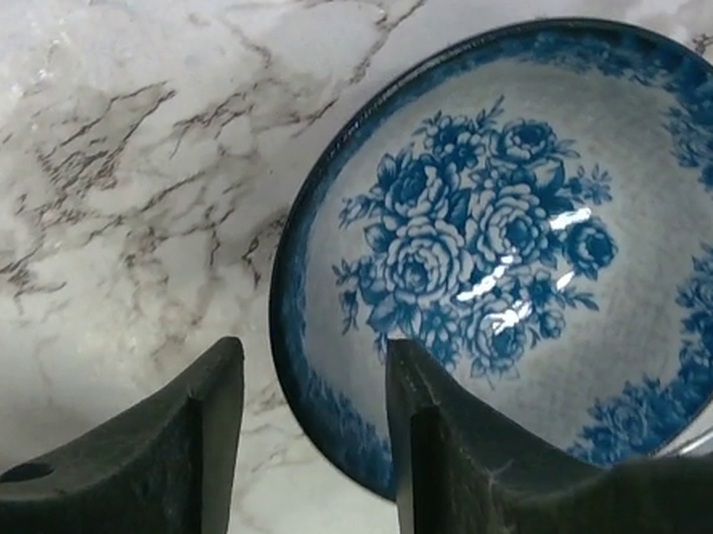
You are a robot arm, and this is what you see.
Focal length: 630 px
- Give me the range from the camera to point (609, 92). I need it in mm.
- Approximately 145 mm
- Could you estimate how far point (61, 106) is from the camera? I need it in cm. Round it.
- Approximately 16 cm
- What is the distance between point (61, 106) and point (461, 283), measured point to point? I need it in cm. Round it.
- Approximately 12 cm
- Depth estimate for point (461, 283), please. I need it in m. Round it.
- Approximately 0.19 m
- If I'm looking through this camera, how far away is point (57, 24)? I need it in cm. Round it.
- Approximately 15 cm
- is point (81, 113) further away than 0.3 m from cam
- No
